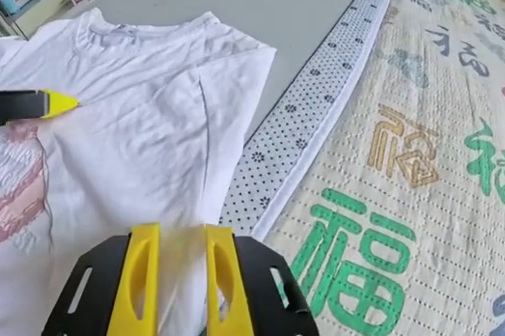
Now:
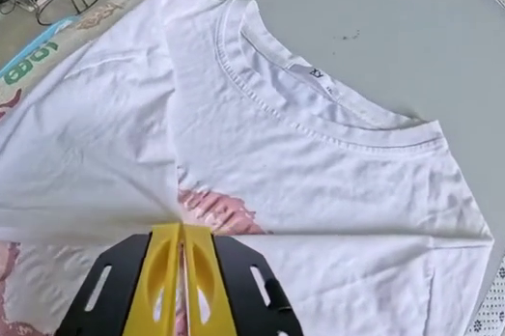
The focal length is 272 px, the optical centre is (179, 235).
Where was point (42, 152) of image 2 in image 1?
out of view
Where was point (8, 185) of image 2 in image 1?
out of view
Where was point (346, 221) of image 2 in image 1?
[133, 84]
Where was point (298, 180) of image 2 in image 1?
[105, 79]
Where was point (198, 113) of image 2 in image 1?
[55, 75]
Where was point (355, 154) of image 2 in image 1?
[145, 53]
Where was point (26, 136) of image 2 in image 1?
out of view
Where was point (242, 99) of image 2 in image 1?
[79, 59]
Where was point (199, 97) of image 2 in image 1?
[57, 68]
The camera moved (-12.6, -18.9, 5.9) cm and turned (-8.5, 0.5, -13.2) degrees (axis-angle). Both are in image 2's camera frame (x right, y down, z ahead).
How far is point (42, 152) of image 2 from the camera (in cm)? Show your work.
Match in image 1: out of view, so can't triangulate
Depth: about 22.4 cm
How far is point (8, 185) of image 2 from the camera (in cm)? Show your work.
Match in image 1: out of view, so can't triangulate
Depth: about 22.3 cm
